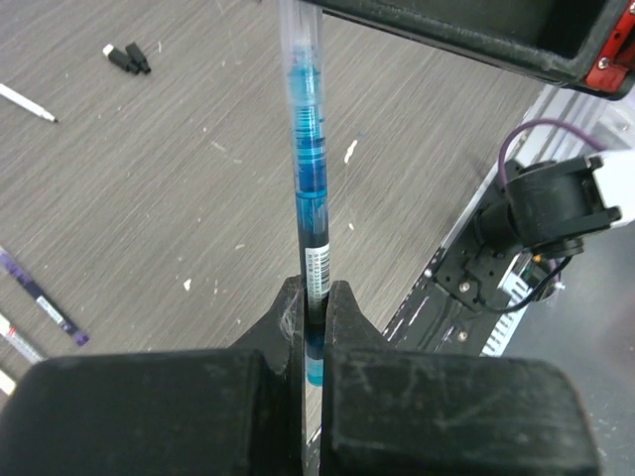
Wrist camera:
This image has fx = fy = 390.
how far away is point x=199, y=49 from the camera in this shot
0.45 m

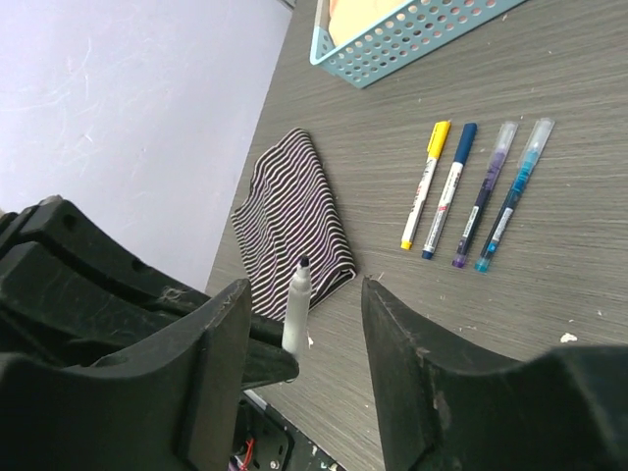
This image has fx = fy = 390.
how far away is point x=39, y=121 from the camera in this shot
0.59 m

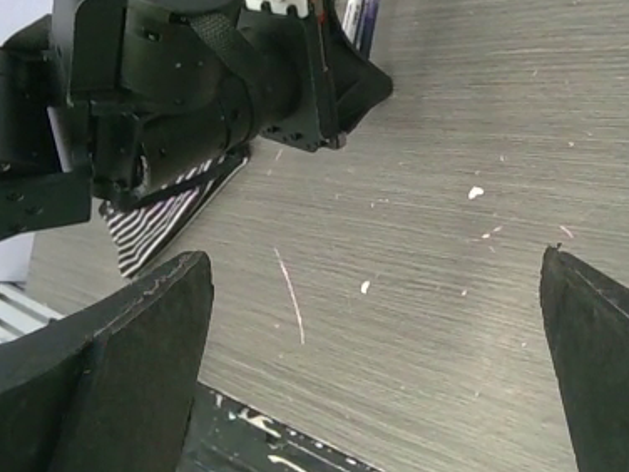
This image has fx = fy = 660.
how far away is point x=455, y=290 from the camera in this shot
0.41 m

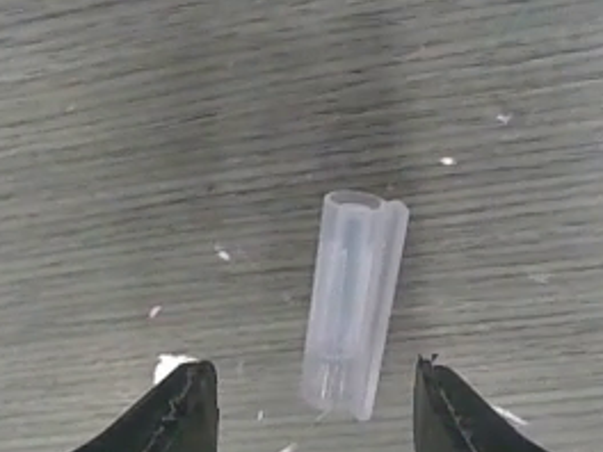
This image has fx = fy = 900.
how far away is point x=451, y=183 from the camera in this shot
0.16 m

